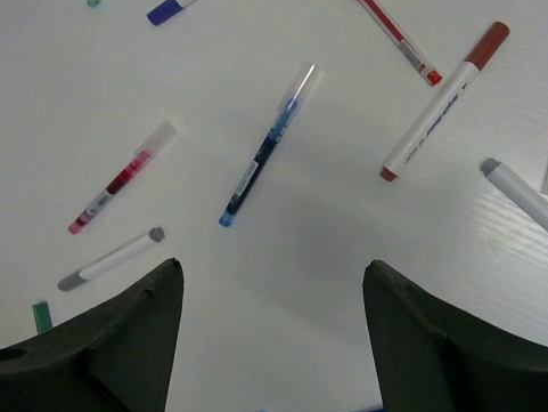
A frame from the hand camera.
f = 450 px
Input: Going sideways from the left border of the picture to the maroon cap at <489, 45>, would the path cross the red pen at <370, 5>'s horizontal position?
a: no
b: yes
Output: b
Input: Sweeping across the image from its right edge, which of the maroon cap at <489, 45> or the red pen at <370, 5> would the gripper draw level with first?
a: the maroon cap
b: the red pen
Output: a
